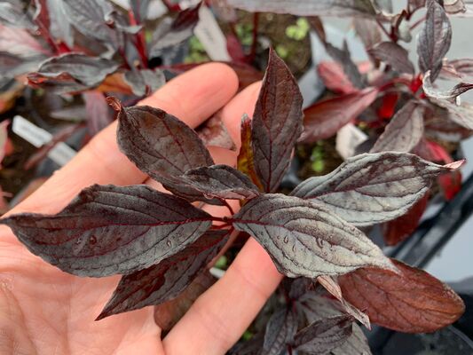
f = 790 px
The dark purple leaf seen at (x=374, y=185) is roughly 2.3 cm across.
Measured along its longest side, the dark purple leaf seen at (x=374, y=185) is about 5.7 cm.
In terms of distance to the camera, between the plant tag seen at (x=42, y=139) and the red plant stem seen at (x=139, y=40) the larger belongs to the plant tag.
